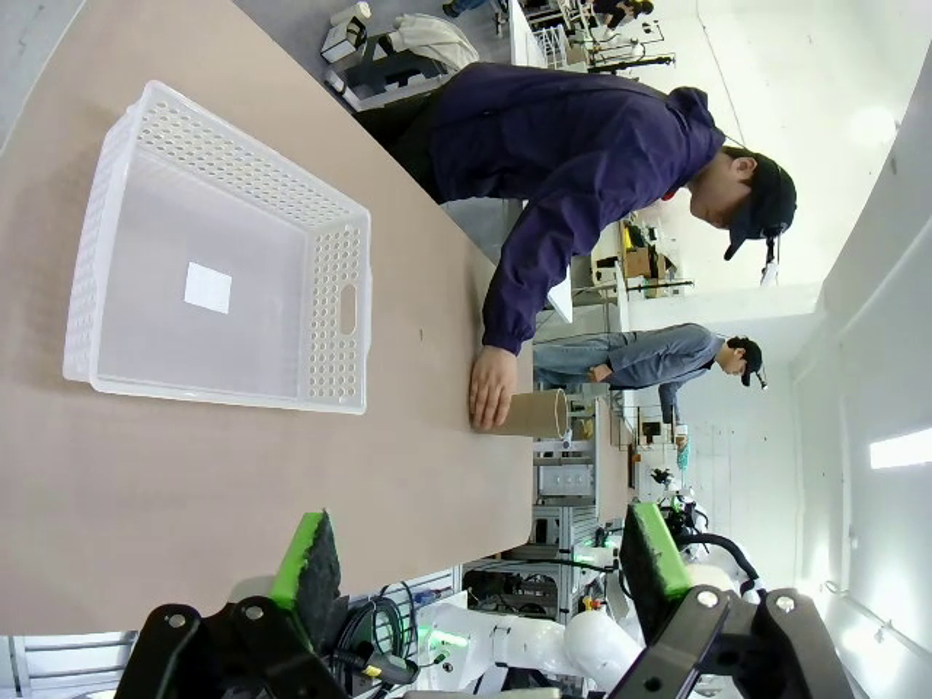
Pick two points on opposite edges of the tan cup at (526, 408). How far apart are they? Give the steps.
True size ≈ 7.6 cm
Edges: (526, 393), (526, 436)
Size in pixels = 436 − 393 = 43 px
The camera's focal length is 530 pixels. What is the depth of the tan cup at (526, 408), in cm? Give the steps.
Distance = focal length × true size / size in pixels = 530 × 7.6 / 43 = 93.7 cm
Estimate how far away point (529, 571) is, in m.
2.376
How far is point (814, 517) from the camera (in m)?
3.267
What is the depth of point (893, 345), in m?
2.026
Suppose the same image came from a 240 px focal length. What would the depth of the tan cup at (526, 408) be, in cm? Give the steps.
Distance = focal length × true size / size in pixels = 240 × 7.6 / 43 = 42.4 cm
